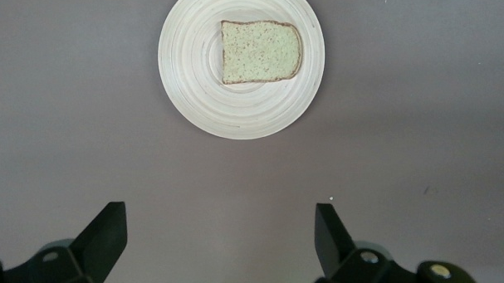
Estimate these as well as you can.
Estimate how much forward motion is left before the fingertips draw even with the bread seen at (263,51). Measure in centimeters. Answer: 42.9 centimeters forward.
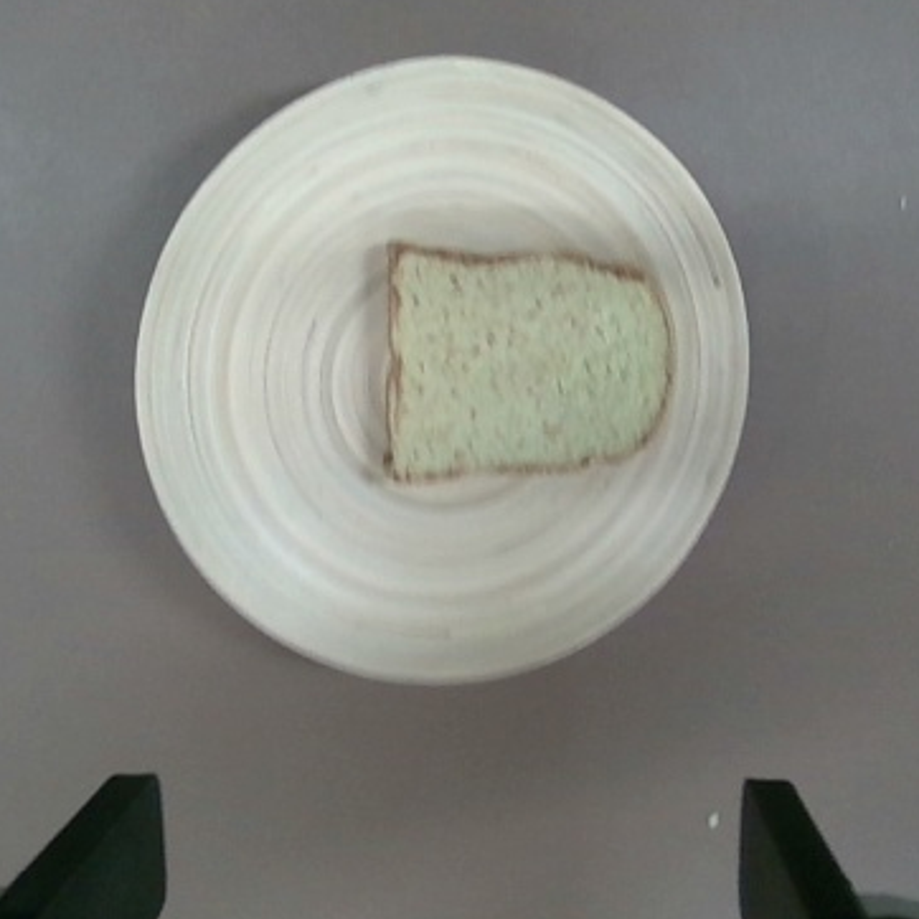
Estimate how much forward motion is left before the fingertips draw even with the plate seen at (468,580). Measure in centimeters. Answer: 35.8 centimeters forward.
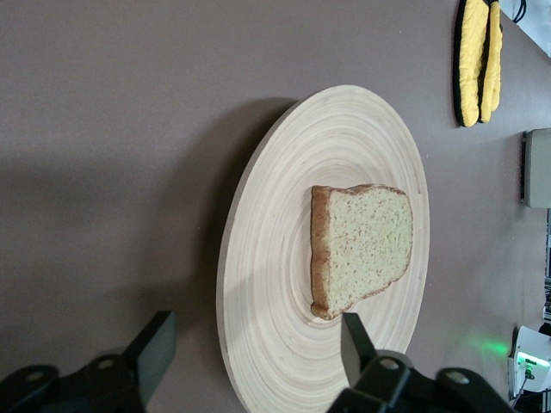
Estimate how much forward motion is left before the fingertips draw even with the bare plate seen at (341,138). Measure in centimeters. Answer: 14.6 centimeters forward.
